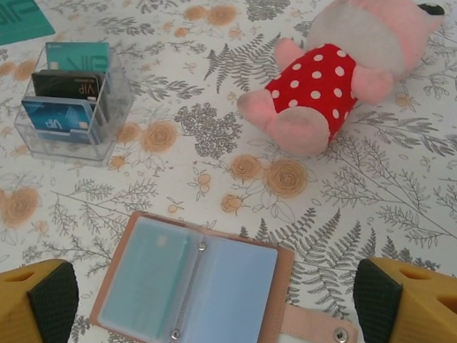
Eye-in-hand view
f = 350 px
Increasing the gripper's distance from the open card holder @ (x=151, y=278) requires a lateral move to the right.
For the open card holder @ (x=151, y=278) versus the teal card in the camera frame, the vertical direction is down.
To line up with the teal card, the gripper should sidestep left.
